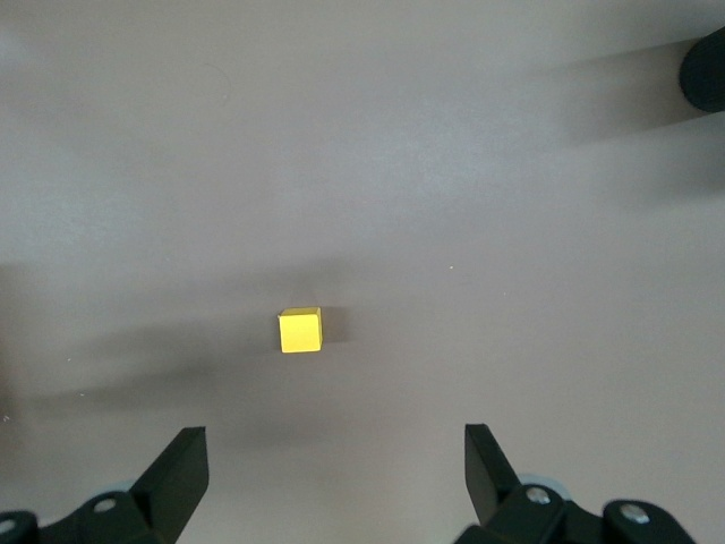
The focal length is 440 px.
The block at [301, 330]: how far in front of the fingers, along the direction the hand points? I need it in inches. The block at [301, 330]: 15.5 in.
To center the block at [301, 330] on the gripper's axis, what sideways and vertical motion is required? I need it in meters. Shift 0.067 m left and 0.058 m down.
